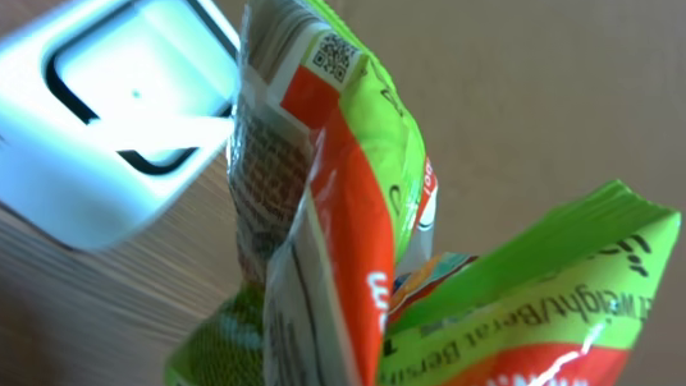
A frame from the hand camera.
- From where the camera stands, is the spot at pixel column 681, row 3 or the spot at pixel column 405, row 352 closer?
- The spot at pixel column 405, row 352.
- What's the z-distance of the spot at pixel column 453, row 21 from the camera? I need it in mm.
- Approx. 258 mm.
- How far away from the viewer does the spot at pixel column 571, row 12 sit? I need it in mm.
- Approx. 237 mm.
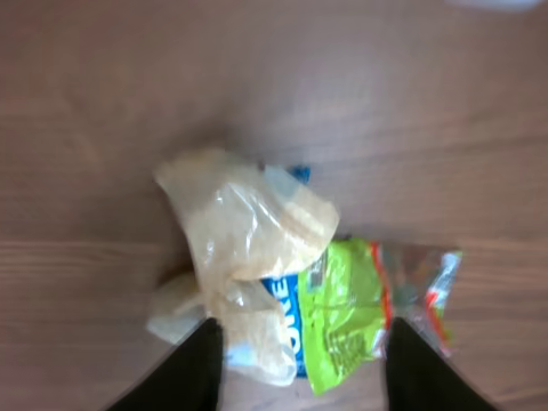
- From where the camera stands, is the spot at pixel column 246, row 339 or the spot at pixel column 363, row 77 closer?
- The spot at pixel column 246, row 339.
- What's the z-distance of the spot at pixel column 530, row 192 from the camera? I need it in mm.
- Approx. 347 mm.
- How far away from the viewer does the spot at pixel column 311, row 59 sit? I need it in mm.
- Approx. 325 mm.
